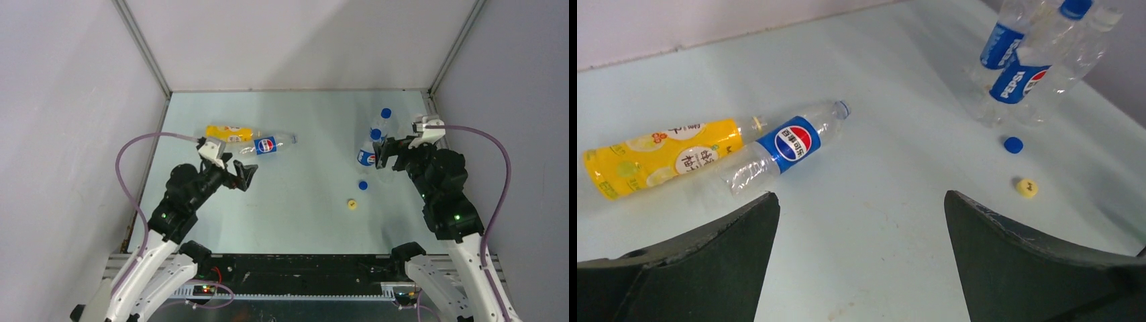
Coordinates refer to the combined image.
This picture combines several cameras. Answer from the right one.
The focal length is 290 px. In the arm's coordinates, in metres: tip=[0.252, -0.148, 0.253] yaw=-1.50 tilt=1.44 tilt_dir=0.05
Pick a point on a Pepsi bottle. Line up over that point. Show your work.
Pepsi bottle: pixel (788, 142)
Where the gripper would land: (838, 281)
Gap right in the image: about -0.076 m
Gap up in the image: about 0.170 m
Image right, in the arm's axes = (cos(yaw), sin(yaw)) = (cos(-1.50), sin(-1.50)) = (0.071, -0.997)
Image up, in the arm's axes = (-sin(yaw), cos(yaw)) = (0.997, 0.071)
Move = gap right * image right + gap up * image up = -0.076 * (0.071, -0.997) + 0.170 * (0.997, 0.071) = (0.164, 0.088) m
Target = tip + move = (0.252, -0.148) + (0.164, 0.088) = (0.416, -0.060) m
Distance to move = sqrt(0.164^2 + 0.088^2) = 0.186 m
Lined up before moving (within 0.02 m)? 0.186 >= 0.02, so no
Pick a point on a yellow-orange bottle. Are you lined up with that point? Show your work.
Yellow-orange bottle: pixel (660, 158)
Where the gripper would land: (838, 281)
Gap right in the image: about -0.226 m
Gap up in the image: about 0.127 m
Image right, in the arm's axes = (cos(yaw), sin(yaw)) = (cos(-1.50), sin(-1.50)) = (0.071, -0.997)
Image up, in the arm's axes = (-sin(yaw), cos(yaw)) = (0.997, 0.071)
Move = gap right * image right + gap up * image up = -0.226 * (0.071, -0.997) + 0.127 * (0.997, 0.071) = (0.111, 0.234) m
Target = tip + move = (0.252, -0.148) + (0.111, 0.234) = (0.363, 0.086) m
Distance to move = sqrt(0.111^2 + 0.234^2) = 0.259 m
Lined up (within 0.02 m)? 0.259 >= 0.02, so no
